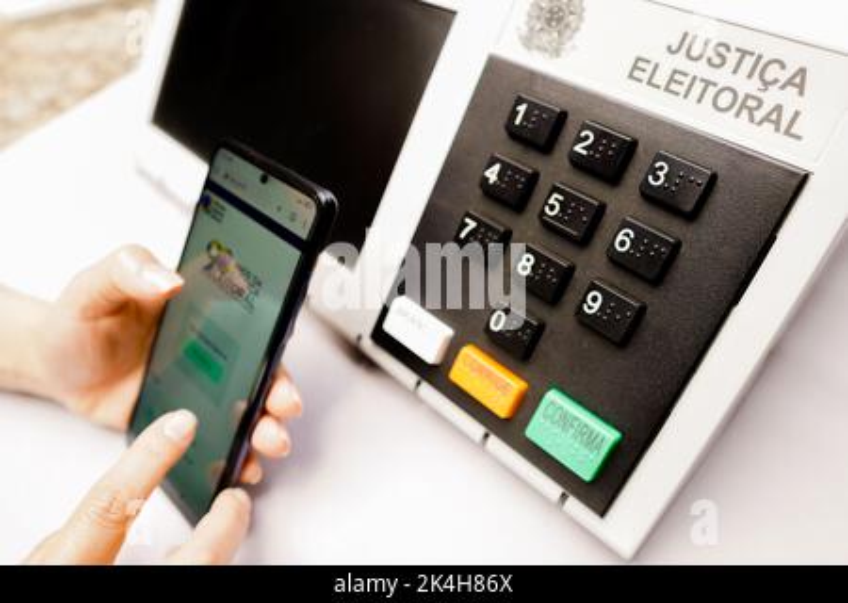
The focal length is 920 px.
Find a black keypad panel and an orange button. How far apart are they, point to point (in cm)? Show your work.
Black keypad panel: pixel (596, 264), depth: about 34.2 cm
Orange button: pixel (489, 381), depth: about 36.2 cm
Gap across the image: about 5.9 cm
Depth gap = 36.2 - 34.2 = 2.0 cm
Straight-line distance = sqrt(gap across the image^2 + depth gap^2) = sqrt(5.9^2 + 2.0^2) = 6.2 cm
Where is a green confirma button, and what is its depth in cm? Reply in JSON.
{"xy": [573, 436], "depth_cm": 34.4}
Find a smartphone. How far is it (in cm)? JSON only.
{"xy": [232, 313], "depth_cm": 37.5}
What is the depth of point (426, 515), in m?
0.373
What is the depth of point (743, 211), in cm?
31.6
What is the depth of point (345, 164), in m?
0.415
